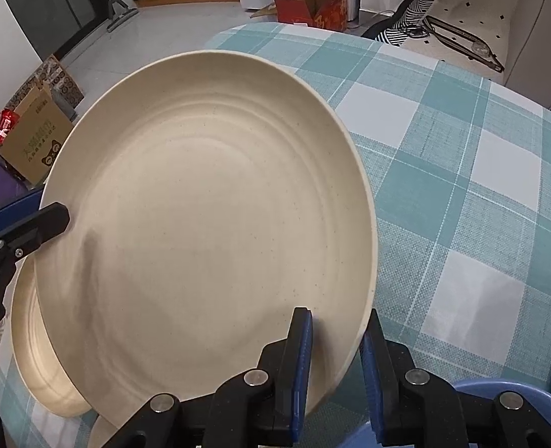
distance camera to point x=494, y=12 - 980 millimeters
distance camera to point x=530, y=366 - 159 millimeters
distance camera to point x=544, y=222 - 205 millimeters
distance camera to point x=421, y=294 - 207 millimeters
distance camera to point x=400, y=440 - 59 millimeters
